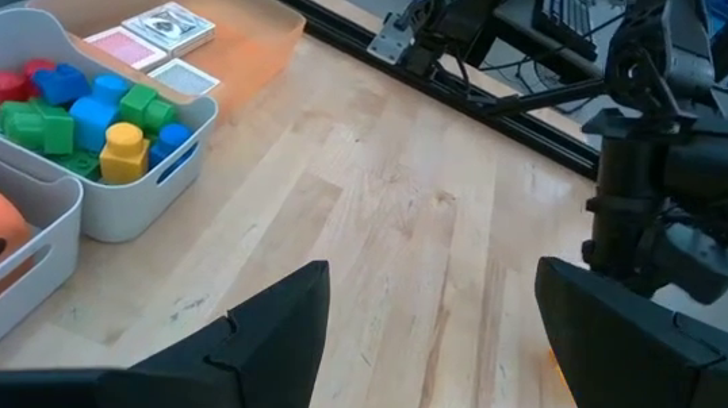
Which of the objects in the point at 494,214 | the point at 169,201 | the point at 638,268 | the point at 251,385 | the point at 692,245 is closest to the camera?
the point at 251,385

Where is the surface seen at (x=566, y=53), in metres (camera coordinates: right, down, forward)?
(0.426, -0.318, 0.890)

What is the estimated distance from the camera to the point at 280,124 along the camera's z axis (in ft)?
1.749

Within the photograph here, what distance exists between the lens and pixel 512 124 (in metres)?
0.702

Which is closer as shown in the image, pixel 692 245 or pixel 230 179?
pixel 692 245

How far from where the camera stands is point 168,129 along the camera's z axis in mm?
389

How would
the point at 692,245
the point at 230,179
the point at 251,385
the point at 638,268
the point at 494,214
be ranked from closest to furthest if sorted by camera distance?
the point at 251,385 < the point at 692,245 < the point at 638,268 < the point at 230,179 < the point at 494,214

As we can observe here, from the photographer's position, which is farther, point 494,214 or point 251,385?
point 494,214

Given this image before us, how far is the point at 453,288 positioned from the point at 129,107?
0.350 metres

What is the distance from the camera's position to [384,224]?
0.485 metres

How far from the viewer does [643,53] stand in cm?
32.5

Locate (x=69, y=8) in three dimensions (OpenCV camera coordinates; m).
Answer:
(-0.299, -0.199, 0.458)

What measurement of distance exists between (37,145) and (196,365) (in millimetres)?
391

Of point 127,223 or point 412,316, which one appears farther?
point 412,316

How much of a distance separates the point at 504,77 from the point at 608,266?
53.9 centimetres

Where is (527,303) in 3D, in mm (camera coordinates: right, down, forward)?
(183, 111, 482)

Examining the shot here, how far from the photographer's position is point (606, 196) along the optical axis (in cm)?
36.4

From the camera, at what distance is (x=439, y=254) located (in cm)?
48.6

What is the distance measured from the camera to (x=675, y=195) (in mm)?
324

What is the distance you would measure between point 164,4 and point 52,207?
36.4 centimetres

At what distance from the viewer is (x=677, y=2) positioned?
1.090ft

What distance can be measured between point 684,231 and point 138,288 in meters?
0.433

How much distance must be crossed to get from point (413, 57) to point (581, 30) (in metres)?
0.454
